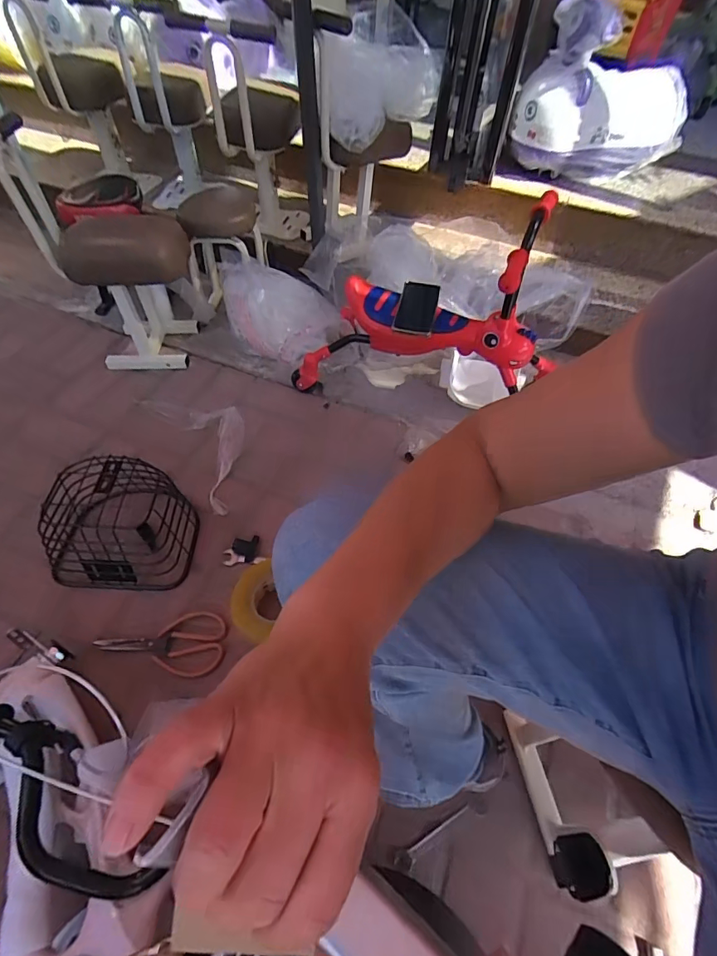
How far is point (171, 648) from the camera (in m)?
0.74
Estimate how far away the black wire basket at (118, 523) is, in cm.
81.4
